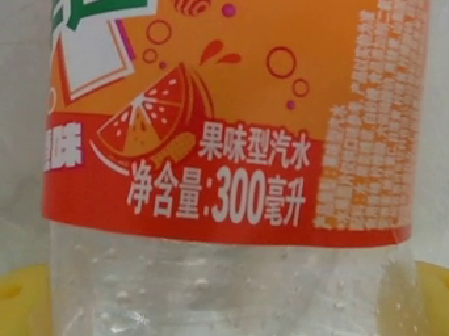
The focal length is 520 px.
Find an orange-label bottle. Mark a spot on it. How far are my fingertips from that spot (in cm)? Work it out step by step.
Where the fingertips would meet: at (226, 293), depth ≈ 9.3 cm
Orange-label bottle: at (239, 11), depth ≈ 5.6 cm
Ahead = object depth - fingertip depth = 5.6 - 9.3 = -3.7 cm
Right of the fingertips ≈ 0.1 cm
Down from the fingertips ≈ -4.5 cm
Straight-line distance = √(ahead² + right² + down²) = √((-3.7)² + 0.1² + (-4.5)²) = 5.8 cm
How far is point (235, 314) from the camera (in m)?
0.063
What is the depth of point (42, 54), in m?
0.104
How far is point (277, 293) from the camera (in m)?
0.063
